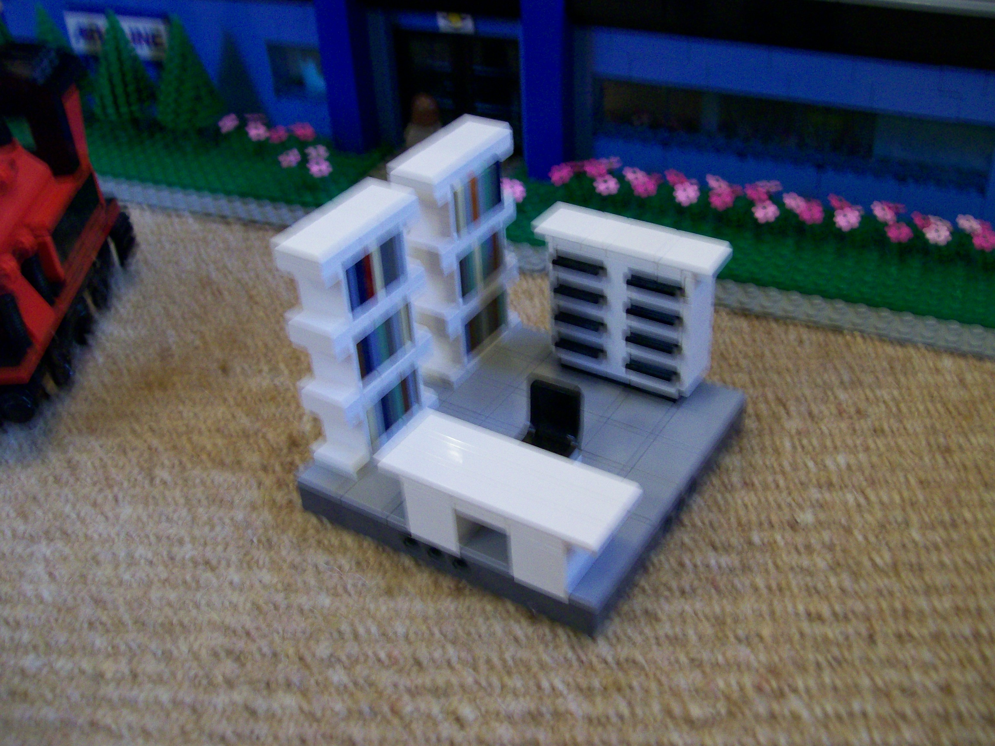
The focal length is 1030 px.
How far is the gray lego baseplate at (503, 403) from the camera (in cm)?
30.1
